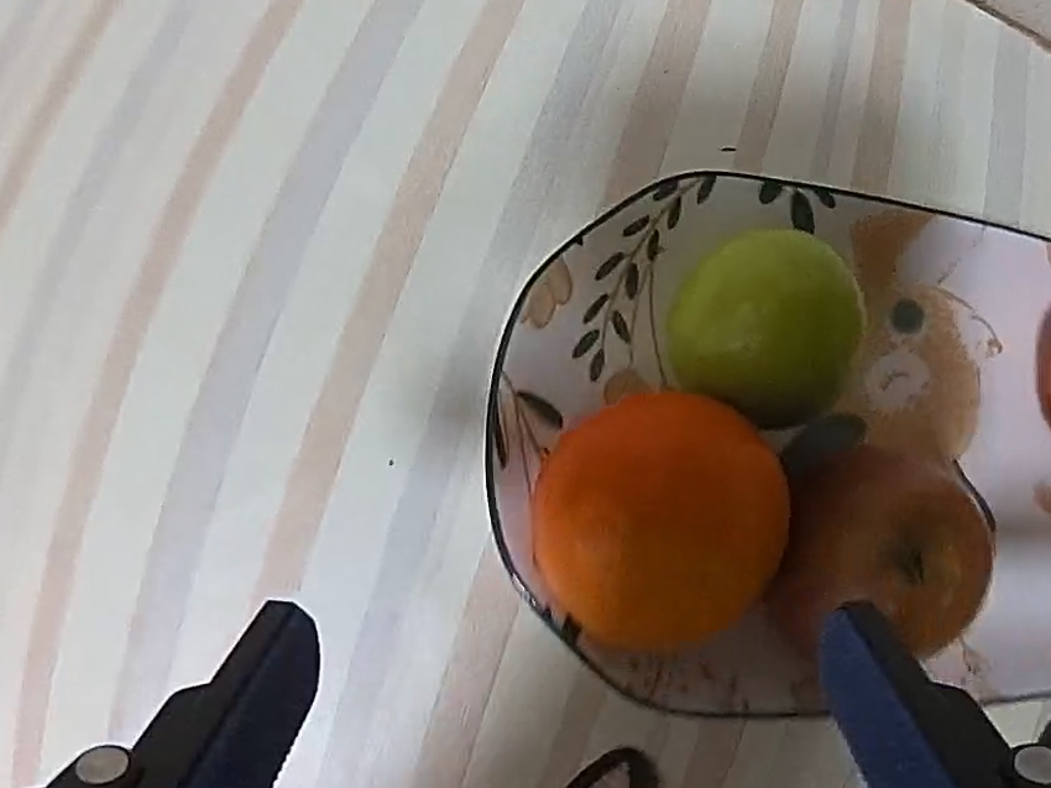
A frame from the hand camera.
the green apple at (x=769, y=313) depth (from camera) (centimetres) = 17.4
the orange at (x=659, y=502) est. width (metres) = 0.062
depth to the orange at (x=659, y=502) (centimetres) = 16.3
